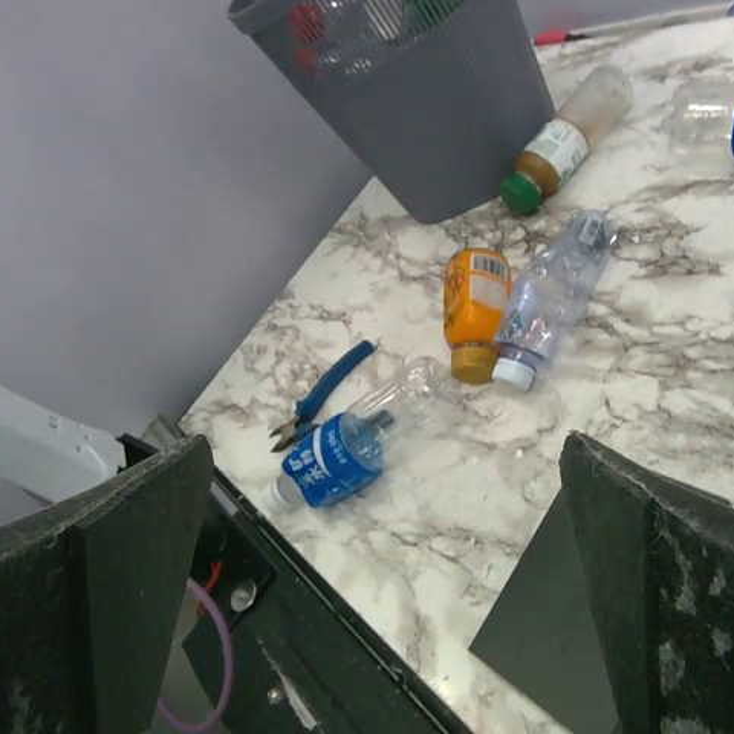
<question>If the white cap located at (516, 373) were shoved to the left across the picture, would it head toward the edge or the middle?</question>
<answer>The middle</answer>
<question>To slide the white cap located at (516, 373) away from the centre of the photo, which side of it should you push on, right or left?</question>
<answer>Left</answer>
